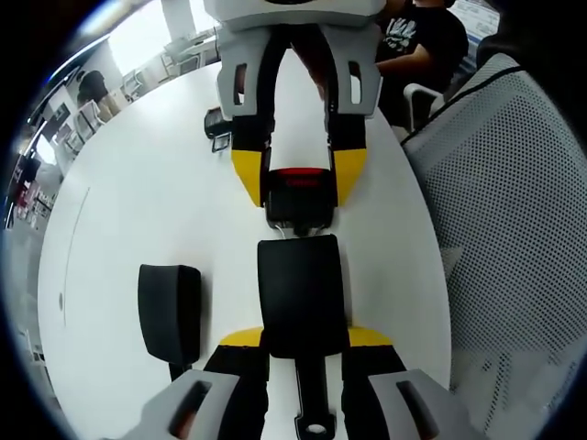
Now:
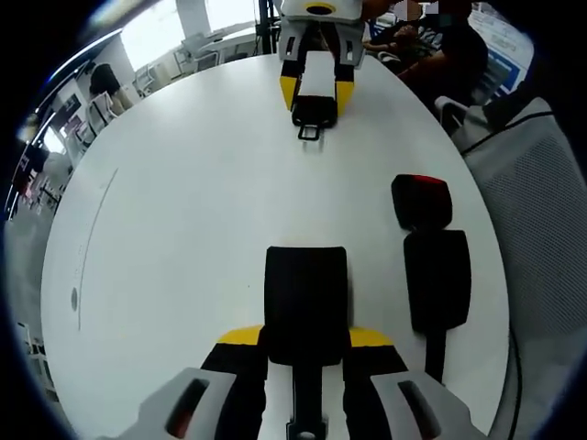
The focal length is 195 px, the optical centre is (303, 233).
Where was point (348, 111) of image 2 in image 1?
hidden
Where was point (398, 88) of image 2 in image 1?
hidden
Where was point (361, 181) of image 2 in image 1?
hidden
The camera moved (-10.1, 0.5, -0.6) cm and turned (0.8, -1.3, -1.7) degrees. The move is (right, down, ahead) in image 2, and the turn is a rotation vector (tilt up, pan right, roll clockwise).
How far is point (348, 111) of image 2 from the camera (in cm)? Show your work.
In image 1: hidden, so can't triangulate
Depth ≈ 22.6 cm
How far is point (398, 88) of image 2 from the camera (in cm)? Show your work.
In image 1: hidden, so can't triangulate
Depth ≈ 26.7 cm
